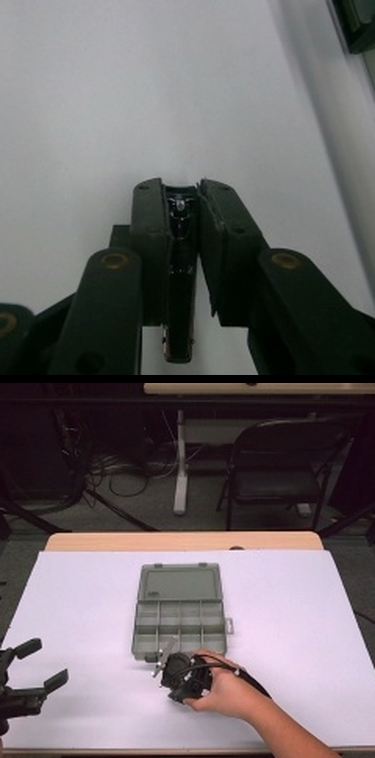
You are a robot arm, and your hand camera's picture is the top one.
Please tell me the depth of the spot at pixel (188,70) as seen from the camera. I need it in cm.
About 12.0 centimeters from the camera.
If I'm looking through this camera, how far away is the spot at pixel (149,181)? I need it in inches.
It's roughly 3.7 inches from the lens.
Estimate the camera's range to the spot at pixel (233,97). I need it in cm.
Maybe 12.1 centimeters.
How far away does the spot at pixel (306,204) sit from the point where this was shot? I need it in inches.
Its depth is about 4.7 inches.
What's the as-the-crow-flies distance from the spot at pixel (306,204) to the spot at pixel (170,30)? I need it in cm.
The distance is about 7.7 centimeters.
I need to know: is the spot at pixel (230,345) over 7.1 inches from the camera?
nope
